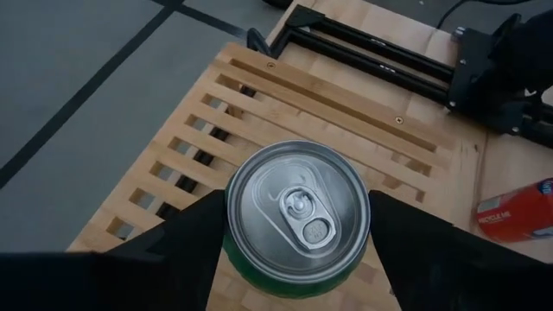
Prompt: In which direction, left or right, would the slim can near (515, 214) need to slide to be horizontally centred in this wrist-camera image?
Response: Left

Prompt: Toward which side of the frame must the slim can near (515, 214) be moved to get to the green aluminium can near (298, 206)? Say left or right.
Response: Left

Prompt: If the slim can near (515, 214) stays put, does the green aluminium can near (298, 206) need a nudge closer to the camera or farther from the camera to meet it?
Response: Farther

